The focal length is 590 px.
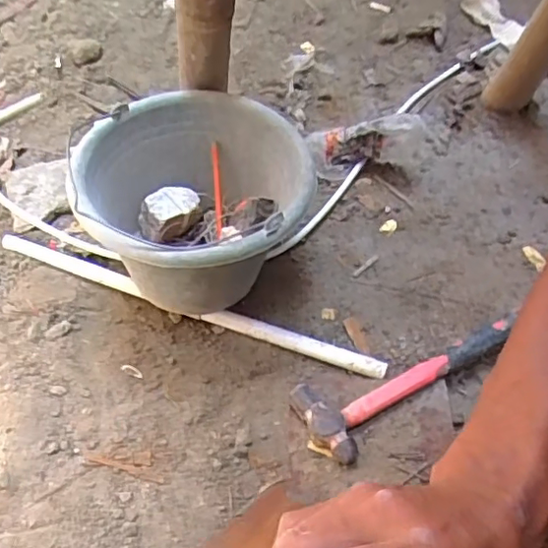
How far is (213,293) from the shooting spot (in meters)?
0.688

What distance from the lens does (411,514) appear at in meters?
0.270

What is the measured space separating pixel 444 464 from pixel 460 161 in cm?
59.8

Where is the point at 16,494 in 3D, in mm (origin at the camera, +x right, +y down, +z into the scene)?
(-282, 242, 593)

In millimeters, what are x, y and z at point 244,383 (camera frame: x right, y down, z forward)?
(-36, 130, 685)

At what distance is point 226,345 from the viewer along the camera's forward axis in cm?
70.9

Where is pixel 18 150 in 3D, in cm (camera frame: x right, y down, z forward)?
(-38.8, -18.6, 88.1)

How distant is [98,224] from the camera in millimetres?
551

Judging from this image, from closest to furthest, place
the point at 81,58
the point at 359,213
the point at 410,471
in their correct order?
the point at 410,471 → the point at 359,213 → the point at 81,58

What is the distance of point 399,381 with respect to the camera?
25.38 inches

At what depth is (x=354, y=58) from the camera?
1009 millimetres

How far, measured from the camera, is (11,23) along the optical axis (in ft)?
3.370

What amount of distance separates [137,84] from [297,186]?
1.466 ft

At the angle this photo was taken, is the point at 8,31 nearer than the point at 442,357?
No

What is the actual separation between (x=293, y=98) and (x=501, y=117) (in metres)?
0.289

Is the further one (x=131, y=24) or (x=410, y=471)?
(x=131, y=24)

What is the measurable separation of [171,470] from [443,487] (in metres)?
0.362

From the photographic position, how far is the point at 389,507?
0.275 meters

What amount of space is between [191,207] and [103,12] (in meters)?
0.495

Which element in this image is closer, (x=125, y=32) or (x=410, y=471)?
(x=410, y=471)

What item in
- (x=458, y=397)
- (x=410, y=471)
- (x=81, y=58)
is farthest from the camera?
(x=81, y=58)

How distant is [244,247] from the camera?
22.60 inches

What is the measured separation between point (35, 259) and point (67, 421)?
23.4 centimetres
